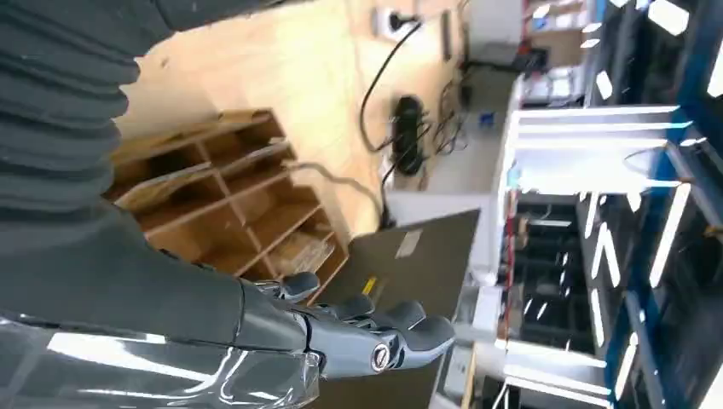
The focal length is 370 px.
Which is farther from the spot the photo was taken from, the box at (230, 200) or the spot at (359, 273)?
The spot at (359, 273) is further away.
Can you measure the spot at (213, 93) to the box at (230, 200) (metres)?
Roughly 0.129 metres in a straight line.
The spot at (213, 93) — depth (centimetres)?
It's roughly 36.0 centimetres from the lens.
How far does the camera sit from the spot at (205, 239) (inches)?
The spot at (205, 239) sits about 12.6 inches away.
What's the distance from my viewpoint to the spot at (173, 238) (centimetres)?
Roughly 29.9 centimetres.
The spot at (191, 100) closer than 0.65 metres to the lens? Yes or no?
Yes
